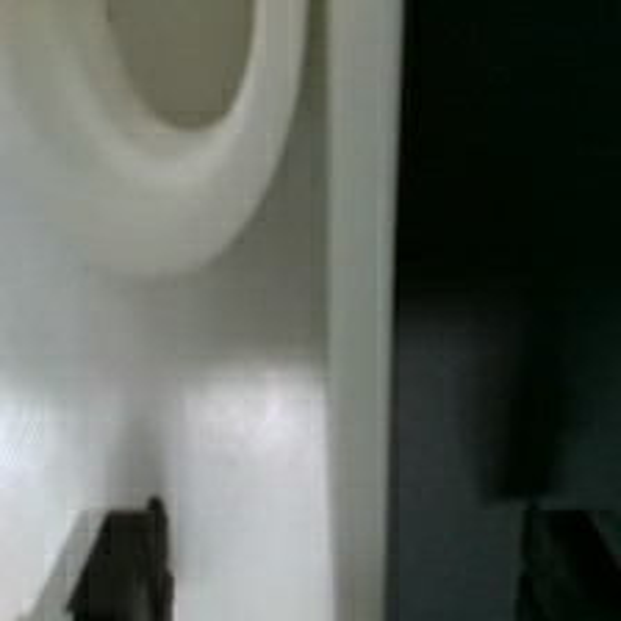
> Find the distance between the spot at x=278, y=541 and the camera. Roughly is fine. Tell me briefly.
The spot at x=278, y=541 lies at roughly 11 cm from the camera.
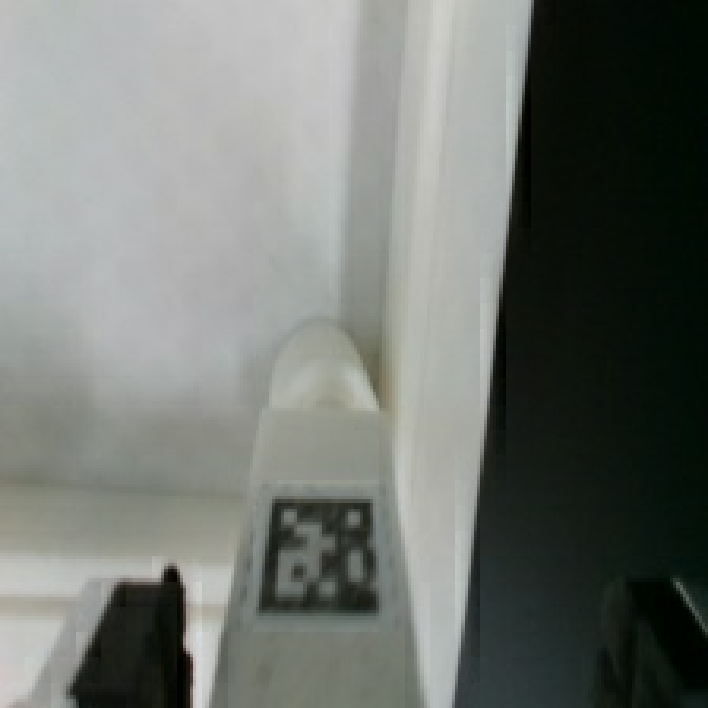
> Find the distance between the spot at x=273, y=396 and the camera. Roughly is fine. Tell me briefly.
The spot at x=273, y=396 lies at roughly 15 cm from the camera.
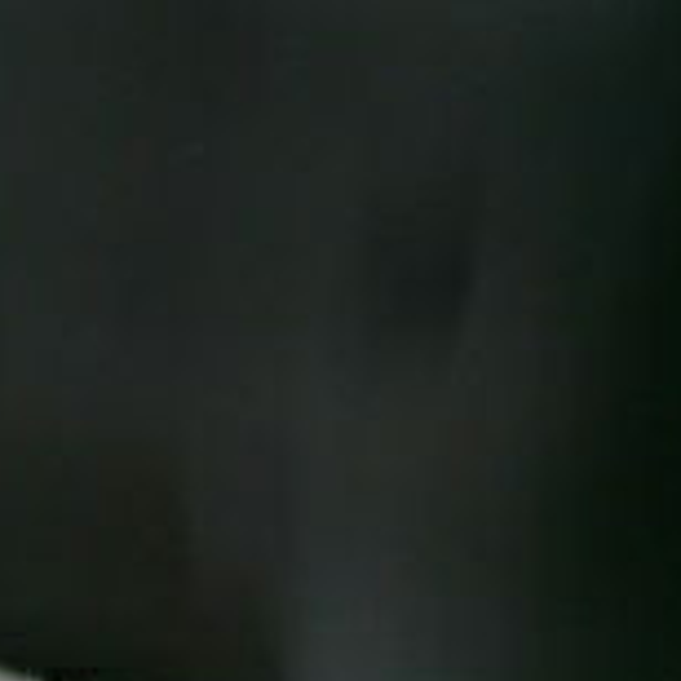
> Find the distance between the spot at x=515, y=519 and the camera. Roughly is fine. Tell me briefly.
The spot at x=515, y=519 lies at roughly 14 cm from the camera.
